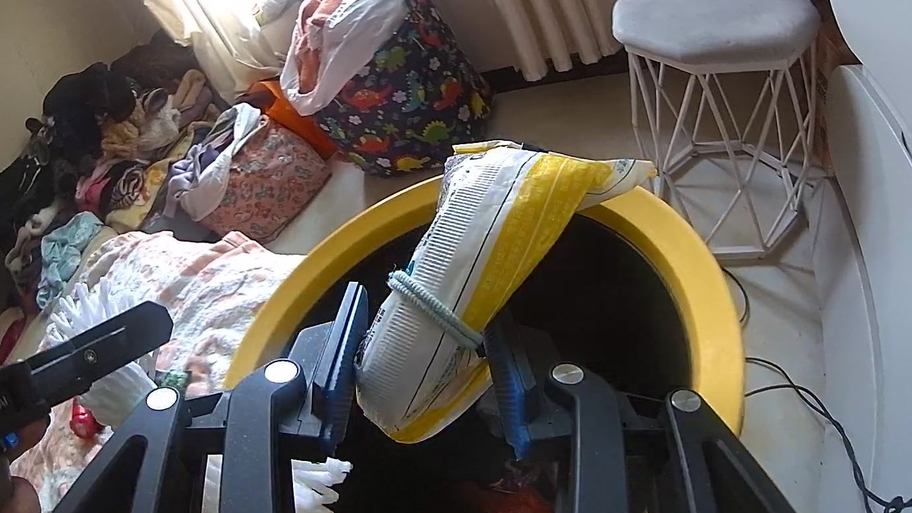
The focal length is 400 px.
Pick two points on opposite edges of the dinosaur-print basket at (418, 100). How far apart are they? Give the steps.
Physical size ≈ 47.5 cm
Opposite edges: (334, 141), (462, 53)
Size in the image = √((462 − 334)² + (141 − 53)²) = 155 px
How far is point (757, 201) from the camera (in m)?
0.62
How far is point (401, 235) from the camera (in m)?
0.27
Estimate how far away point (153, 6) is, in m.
1.49
